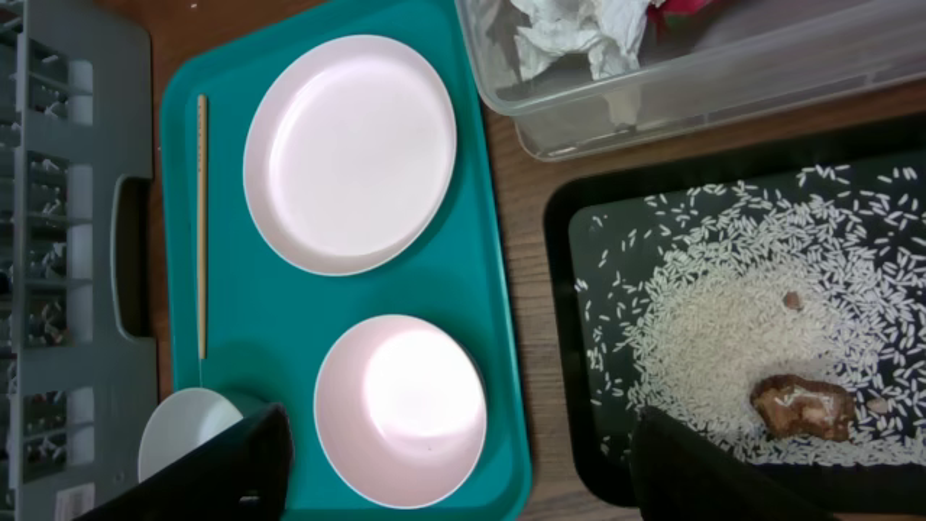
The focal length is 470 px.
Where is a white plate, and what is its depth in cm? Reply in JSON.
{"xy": [352, 135], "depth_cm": 37.3}
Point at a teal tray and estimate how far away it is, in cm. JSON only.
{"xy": [284, 310], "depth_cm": 38.7}
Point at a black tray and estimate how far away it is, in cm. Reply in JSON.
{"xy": [860, 489], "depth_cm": 25.0}
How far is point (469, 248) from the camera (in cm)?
33.7
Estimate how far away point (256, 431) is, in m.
0.08
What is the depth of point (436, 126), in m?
0.35
